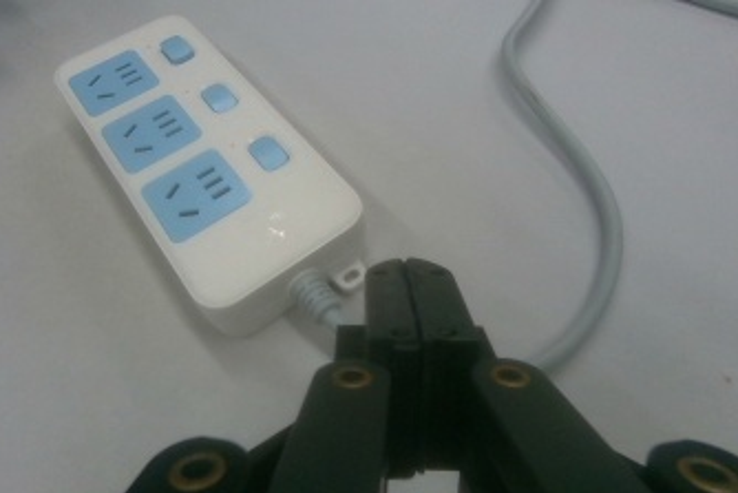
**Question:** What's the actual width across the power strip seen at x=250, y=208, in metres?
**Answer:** ~0.070 m

